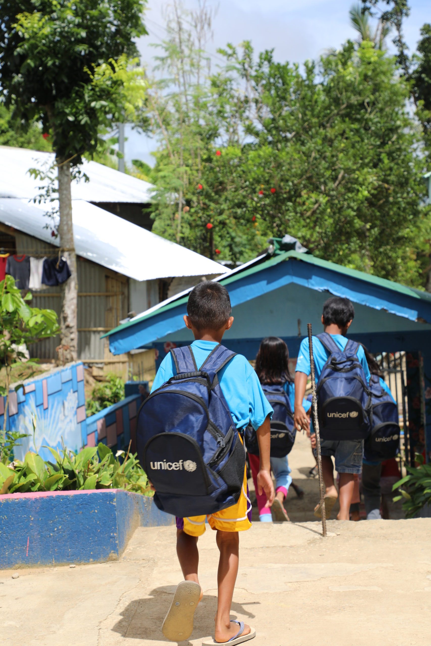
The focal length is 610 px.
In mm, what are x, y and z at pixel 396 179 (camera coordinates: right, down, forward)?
(4399, -3477, 14828)

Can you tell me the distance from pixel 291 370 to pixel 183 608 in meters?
13.1

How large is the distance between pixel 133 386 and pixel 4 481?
5367 millimetres

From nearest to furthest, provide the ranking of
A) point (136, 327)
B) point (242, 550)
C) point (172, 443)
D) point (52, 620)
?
point (172, 443) < point (52, 620) < point (242, 550) < point (136, 327)

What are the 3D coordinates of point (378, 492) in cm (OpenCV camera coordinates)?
(154, 160, 577)

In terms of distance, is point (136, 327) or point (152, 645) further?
point (136, 327)

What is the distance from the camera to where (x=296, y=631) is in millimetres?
2697

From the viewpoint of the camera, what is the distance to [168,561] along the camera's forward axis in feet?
12.4

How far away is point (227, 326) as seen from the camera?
116 inches

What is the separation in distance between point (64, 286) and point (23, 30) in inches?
174

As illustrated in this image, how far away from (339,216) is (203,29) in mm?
5499

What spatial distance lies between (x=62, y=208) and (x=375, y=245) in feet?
27.2

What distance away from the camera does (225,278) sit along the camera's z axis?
6.30 m

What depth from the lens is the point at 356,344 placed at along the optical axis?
469 cm

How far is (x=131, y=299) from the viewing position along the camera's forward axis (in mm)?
13727

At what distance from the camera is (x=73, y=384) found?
706 centimetres

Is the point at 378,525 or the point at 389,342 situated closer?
the point at 378,525

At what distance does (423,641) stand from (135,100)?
916 cm

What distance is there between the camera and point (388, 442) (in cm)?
539

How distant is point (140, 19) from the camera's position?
387 inches

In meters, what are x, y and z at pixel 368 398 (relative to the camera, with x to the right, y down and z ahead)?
(1.15, 0.56, 4.59)

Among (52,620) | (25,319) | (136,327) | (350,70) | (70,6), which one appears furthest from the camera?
(350,70)

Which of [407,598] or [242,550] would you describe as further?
[242,550]
